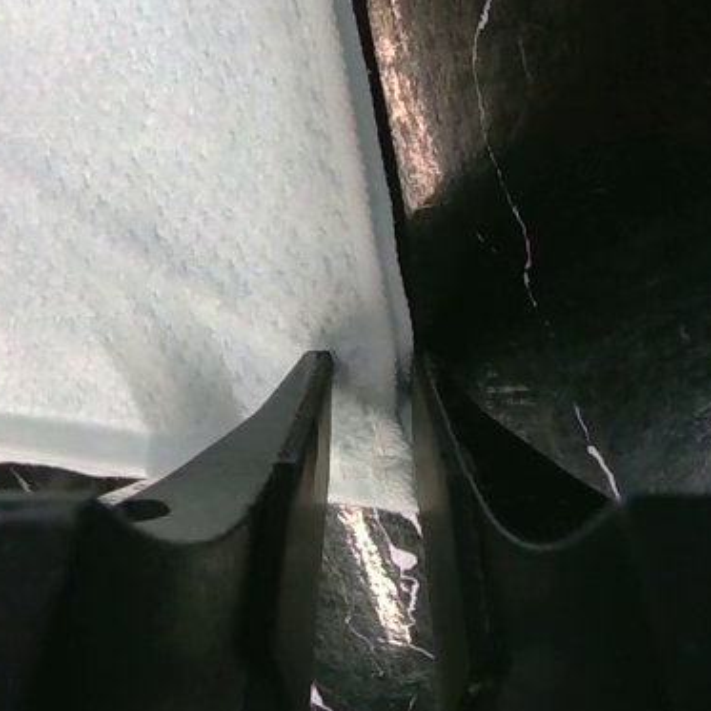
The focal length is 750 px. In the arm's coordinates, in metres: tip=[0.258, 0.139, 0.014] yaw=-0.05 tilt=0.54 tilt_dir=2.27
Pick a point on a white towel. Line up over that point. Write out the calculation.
White towel: pixel (77, 195)
Spot straight below the gripper: (372, 369)
Error right in the picture ≈ -0.067 m
Error up in the picture ≈ 0.029 m
Picture right, in the arm's axes = (cos(yaw), sin(yaw)) = (cos(-0.05), sin(-0.05)) = (0.999, -0.050)
Picture up, in the arm's axes = (-sin(yaw), cos(yaw)) = (0.050, 0.999)
Move = error right * picture right + error up * picture up = -0.067 * (0.999, -0.050) + 0.029 * (0.050, 0.999) = (-0.065, 0.032) m
Target = tip + move = (0.258, 0.139) + (-0.065, 0.032) = (0.193, 0.171) m
Length of the move = sqrt((-0.065)^2 + 0.032^2) = 0.072 m
Lined up already (within 0.02 m)? 0.072 >= 0.02, so no
